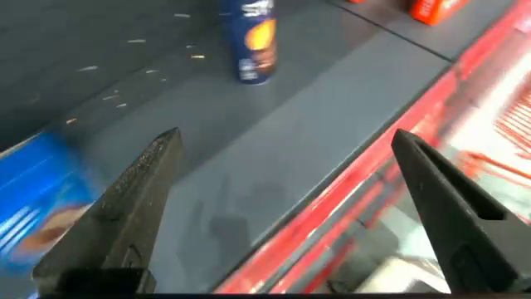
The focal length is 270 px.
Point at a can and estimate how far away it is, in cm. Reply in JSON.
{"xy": [250, 17], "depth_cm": 31.7}
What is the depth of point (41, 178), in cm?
25.7
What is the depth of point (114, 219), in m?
0.077
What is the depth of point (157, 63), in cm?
39.2
